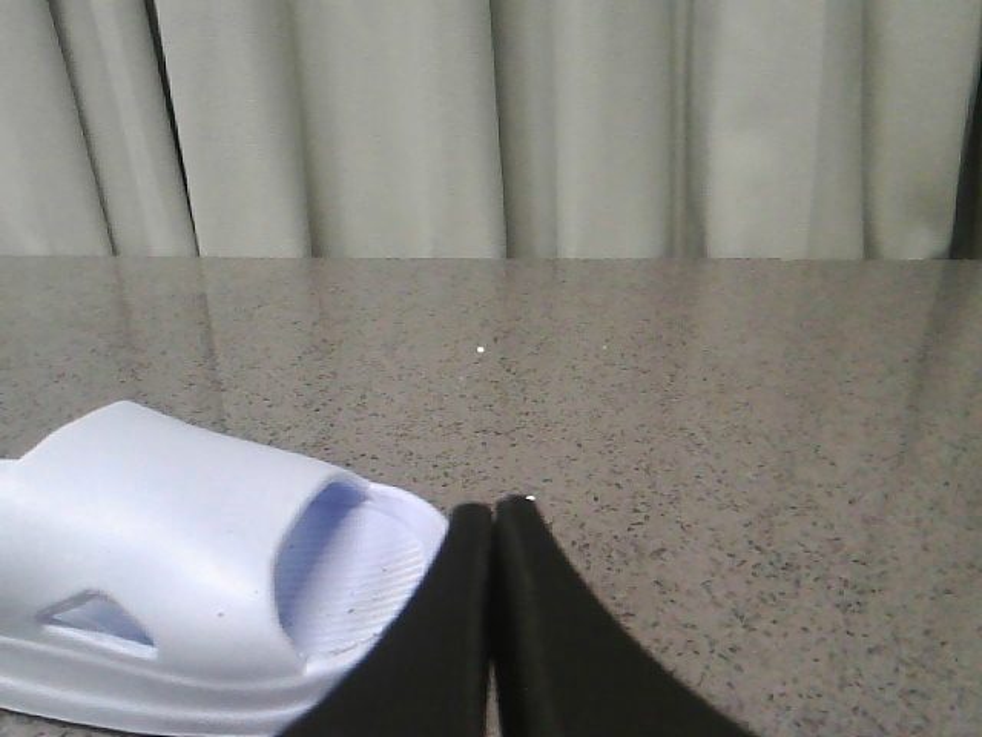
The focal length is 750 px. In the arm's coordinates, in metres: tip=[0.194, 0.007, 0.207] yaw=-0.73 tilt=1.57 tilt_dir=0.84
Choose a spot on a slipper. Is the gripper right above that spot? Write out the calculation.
Slipper: pixel (200, 568)
Spot straight below the gripper: below the image
Error right in the image ≈ -0.080 m
Error up in the image ≈ 0.070 m
Image right, in the arm's axes = (cos(yaw), sin(yaw)) = (cos(-0.73), sin(-0.73)) = (0.745, -0.667)
Image up, in the arm's axes = (-sin(yaw), cos(yaw)) = (0.667, 0.745)
Move = error right × image right + error up × image up = -0.080 × (0.745, -0.667) + 0.070 × (0.667, 0.745) = (-0.013, 0.106) m
Target = tip + move = (0.194, 0.007) + (-0.013, 0.106) = (0.181, 0.113) m
Distance to move = √((-0.013)² + 0.106²) = 0.107 m
Lined up (within 0.02 m)? 0.107 ≥ 0.02, so no
